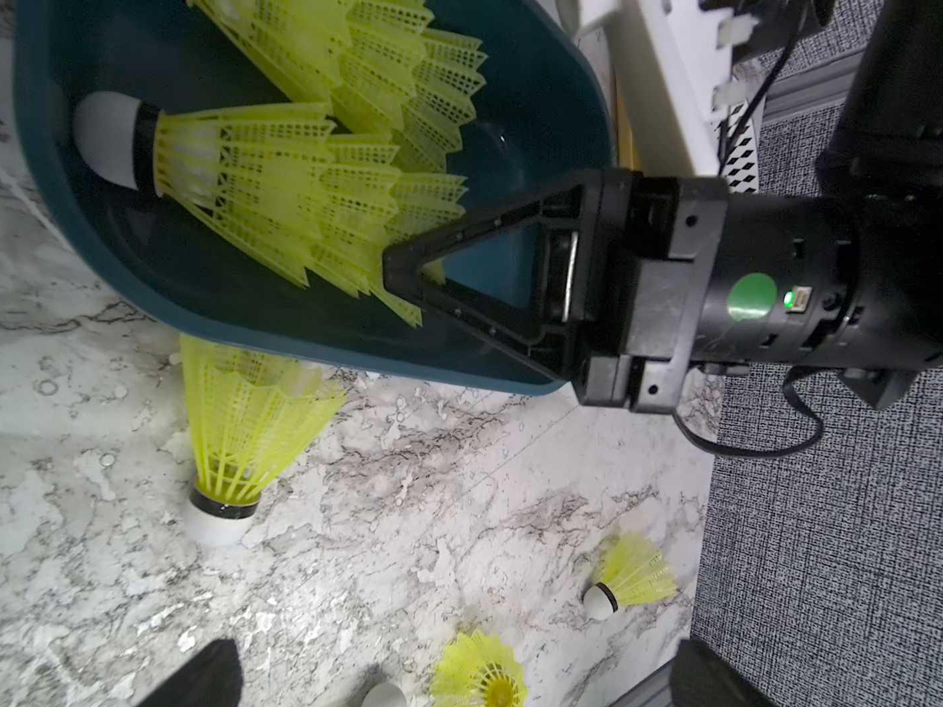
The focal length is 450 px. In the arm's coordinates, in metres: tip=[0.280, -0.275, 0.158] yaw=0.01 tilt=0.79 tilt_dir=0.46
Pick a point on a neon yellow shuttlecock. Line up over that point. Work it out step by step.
Neon yellow shuttlecock: at (477, 687)
Going straight down, the gripper lands at: (251, 506)
Gap right in the picture ≈ 0.144 m
Gap up in the picture ≈ -0.163 m
Picture right, in the arm's axes = (cos(yaw), sin(yaw)) = (cos(0.01), sin(0.01)) = (1.000, 0.010)
Picture up, in the arm's axes = (-sin(yaw), cos(yaw)) = (-0.010, 1.000)
Move = gap right · picture right + gap up · picture up = 0.144 · (1.000, 0.010) + (-0.163) · (-0.010, 1.000) = (0.146, -0.162) m
New position = tip + move = (0.280, -0.275) + (0.146, -0.162) = (0.426, -0.437) m
Length of the move = √(0.146² + (-0.162)²) = 0.218 m
Lined up before the move (within 0.02 m)? 0.218 ≥ 0.02, so no
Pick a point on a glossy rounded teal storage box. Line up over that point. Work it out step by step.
Glossy rounded teal storage box: at (143, 48)
Going straight down, the gripper lands at: (251, 506)
Gap right in the picture ≈ -0.018 m
Gap up in the picture ≈ 0.159 m
Picture right, in the arm's axes = (cos(yaw), sin(yaw)) = (cos(0.01), sin(0.01)) = (1.000, 0.010)
Picture up, in the arm's axes = (-sin(yaw), cos(yaw)) = (-0.010, 1.000)
Move = gap right · picture right + gap up · picture up = -0.018 · (1.000, 0.010) + 0.159 · (-0.010, 1.000) = (-0.020, 0.159) m
New position = tip + move = (0.280, -0.275) + (-0.020, 0.159) = (0.260, -0.116) m
Length of the move = √((-0.020)² + 0.159²) = 0.160 m
Lined up before the move (within 0.02 m)? 0.160 ≥ 0.02, so no
